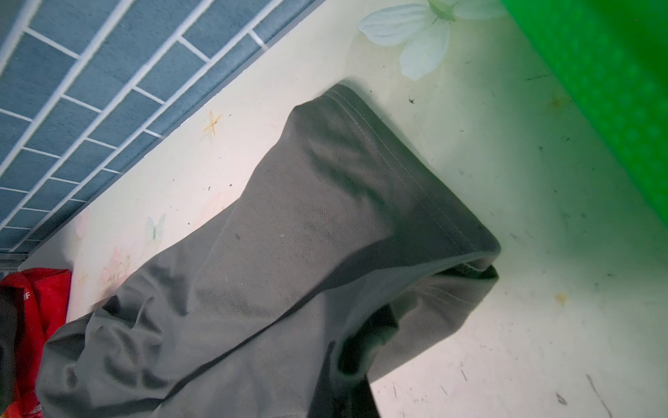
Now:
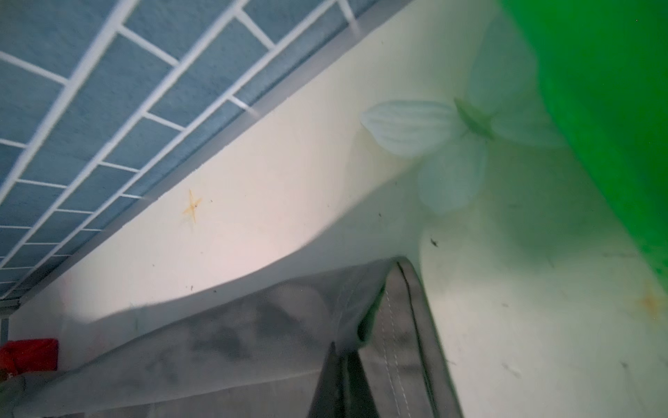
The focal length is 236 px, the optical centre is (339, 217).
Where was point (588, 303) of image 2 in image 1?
[518, 113]
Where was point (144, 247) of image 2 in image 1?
[164, 167]
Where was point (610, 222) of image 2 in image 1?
[532, 57]
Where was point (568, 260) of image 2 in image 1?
[505, 88]
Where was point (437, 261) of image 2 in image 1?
[413, 113]
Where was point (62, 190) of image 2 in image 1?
[96, 115]
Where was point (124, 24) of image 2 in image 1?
out of view
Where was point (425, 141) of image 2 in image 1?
[406, 32]
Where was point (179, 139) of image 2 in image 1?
[203, 72]
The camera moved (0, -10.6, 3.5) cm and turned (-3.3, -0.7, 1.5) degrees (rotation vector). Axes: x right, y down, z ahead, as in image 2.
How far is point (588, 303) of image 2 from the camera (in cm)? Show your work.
In image 1: (518, 113)
Lens distortion: small
With the camera's turn undone = (518, 113) rotated by (3.3, 0.7, -1.5) degrees = (525, 90)
Parallax in y = 90 - 303 = -213 px
Pixels from centre = 90 - 217 = -127 px
Depth = (focal length · move down - pixels from centre · move ahead) / parallax = (236 · (-10.6) - (-127) · 3.5) / (-213) = (-2501.6 - (-444.5)) / (-213) = -2057.1 / (-213) = 9.7 cm
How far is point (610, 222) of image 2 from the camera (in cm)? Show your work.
In image 1: (532, 57)
Lens distortion: small, but non-square pixels can throw off triangulation
Estimated depth ≈ 10.3 cm
